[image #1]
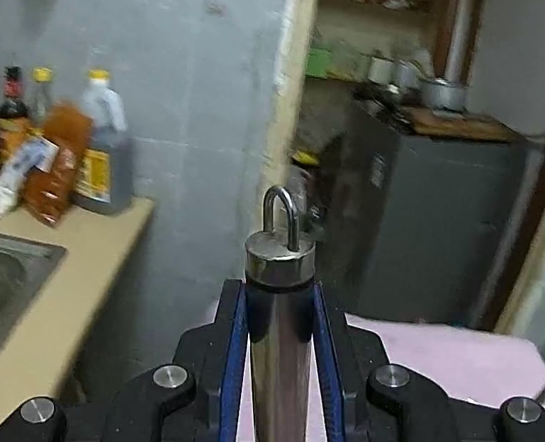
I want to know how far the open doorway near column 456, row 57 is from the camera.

179.2 cm

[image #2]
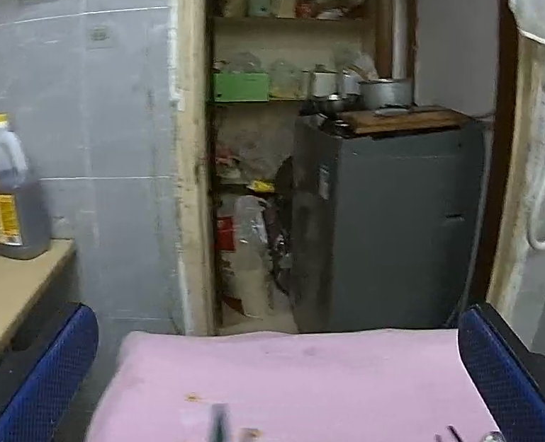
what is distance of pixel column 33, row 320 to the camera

79.6 cm

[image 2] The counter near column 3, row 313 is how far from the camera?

52.0 cm

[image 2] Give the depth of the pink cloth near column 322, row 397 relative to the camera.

41.5 cm

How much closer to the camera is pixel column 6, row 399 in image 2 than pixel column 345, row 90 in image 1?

195.4 cm

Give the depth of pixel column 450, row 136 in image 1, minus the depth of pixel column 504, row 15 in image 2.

38.4 cm

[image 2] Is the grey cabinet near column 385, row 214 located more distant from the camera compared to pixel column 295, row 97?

no

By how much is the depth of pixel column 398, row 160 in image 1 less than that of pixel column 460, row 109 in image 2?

19.8 cm

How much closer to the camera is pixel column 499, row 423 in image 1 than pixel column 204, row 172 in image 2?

72.8 cm

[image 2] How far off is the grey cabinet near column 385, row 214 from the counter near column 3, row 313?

97.9 cm

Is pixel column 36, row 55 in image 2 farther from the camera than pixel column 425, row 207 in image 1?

no

